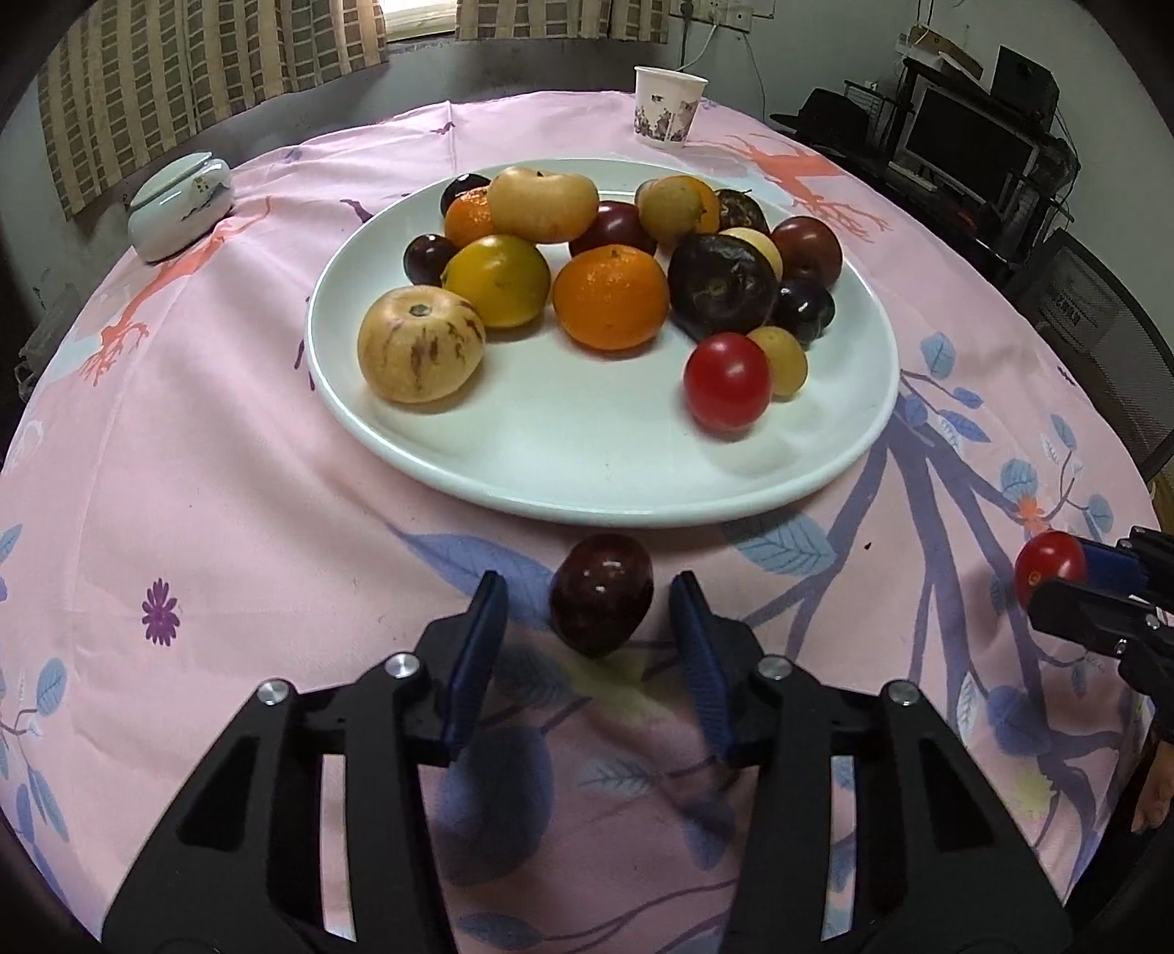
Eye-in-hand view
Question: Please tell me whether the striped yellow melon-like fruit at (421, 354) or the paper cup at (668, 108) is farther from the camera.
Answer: The paper cup.

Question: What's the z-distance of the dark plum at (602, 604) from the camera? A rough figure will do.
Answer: 103 mm.

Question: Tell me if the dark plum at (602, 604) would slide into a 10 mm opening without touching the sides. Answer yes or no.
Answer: No.

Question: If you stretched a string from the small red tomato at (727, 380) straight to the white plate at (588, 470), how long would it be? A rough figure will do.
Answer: 53 mm.

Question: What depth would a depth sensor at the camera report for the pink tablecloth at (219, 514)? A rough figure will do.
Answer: 130 mm.

